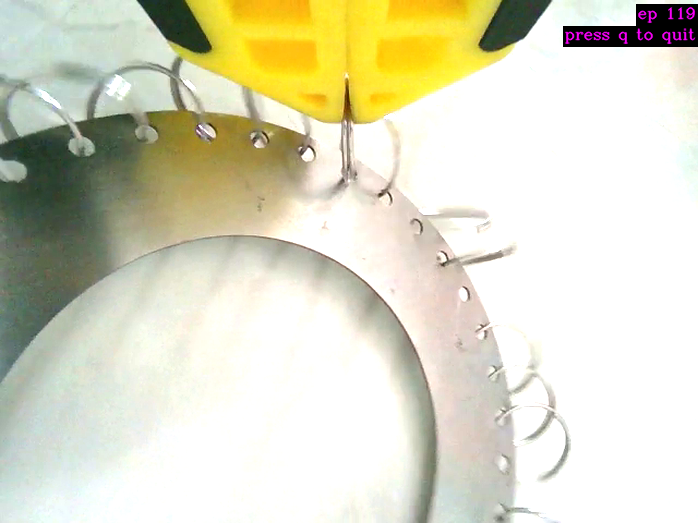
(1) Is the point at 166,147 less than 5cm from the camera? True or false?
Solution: false
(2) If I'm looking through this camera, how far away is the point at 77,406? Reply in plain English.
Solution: About 7.4cm.
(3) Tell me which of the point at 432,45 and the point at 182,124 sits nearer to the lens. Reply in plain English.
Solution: The point at 432,45.
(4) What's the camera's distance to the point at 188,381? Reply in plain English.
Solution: Its depth is about 8.4cm.
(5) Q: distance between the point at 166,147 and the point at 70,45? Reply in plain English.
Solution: approx 3.1cm
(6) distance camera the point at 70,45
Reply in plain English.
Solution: I'd estimate 9.1cm.
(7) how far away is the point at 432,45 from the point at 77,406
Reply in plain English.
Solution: Close to 8.5cm.
